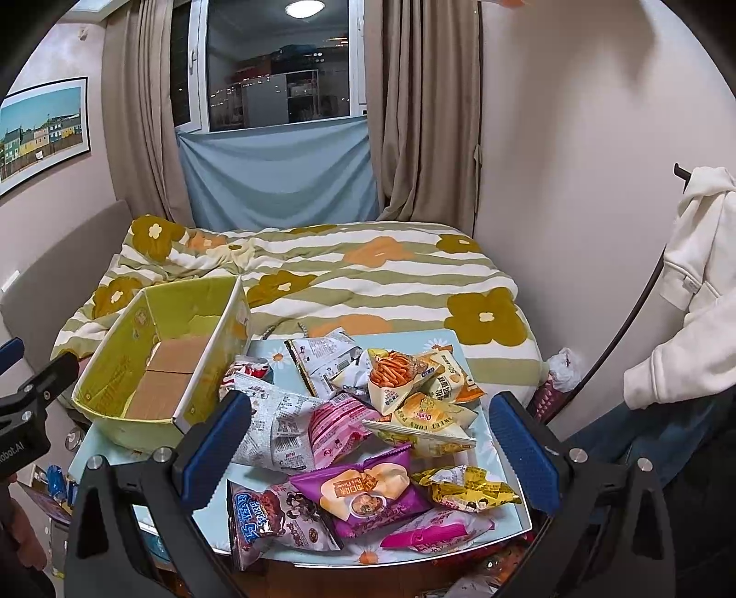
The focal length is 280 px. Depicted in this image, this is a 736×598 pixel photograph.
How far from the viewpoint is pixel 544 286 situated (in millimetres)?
940

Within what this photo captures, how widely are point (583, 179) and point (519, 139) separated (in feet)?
1.410

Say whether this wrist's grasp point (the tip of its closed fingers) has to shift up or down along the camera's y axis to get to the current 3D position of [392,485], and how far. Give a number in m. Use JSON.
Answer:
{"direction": "down", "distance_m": 0.138}

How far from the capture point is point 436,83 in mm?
1049

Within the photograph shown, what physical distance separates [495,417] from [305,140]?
5.464ft

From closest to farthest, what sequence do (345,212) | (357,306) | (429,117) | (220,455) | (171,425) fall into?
1. (220,455)
2. (171,425)
3. (357,306)
4. (429,117)
5. (345,212)

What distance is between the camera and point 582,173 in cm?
62.4

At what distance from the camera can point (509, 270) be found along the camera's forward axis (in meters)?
1.196

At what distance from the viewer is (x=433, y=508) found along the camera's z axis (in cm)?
26.2

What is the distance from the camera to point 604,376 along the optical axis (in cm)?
62.3

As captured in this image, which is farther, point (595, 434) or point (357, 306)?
point (357, 306)

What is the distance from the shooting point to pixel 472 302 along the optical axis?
0.882 m

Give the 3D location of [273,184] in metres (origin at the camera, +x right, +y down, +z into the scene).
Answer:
(-0.569, -0.766, 1.487)

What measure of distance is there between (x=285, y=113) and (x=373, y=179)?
2.201 ft

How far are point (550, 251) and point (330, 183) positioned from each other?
4.068 feet

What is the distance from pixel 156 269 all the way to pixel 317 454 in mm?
1245

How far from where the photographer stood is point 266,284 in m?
0.995

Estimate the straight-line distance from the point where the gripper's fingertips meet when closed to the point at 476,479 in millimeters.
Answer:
214

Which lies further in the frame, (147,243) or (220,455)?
(147,243)

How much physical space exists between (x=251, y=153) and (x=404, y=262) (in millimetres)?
1124

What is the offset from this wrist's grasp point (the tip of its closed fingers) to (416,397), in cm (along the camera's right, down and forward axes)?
(5.2, 5.8, 17.6)

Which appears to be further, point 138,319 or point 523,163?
point 523,163

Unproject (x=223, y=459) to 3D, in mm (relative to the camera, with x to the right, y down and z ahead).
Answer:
(-51, 51, 80)

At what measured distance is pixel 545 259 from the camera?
36.03 inches

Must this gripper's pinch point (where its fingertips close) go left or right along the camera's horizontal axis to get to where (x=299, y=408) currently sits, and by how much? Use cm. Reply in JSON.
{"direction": "left", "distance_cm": 7.8}

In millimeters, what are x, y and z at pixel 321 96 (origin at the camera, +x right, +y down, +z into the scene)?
(-270, -1230, 1239)

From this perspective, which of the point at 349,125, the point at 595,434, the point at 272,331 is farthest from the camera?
the point at 349,125
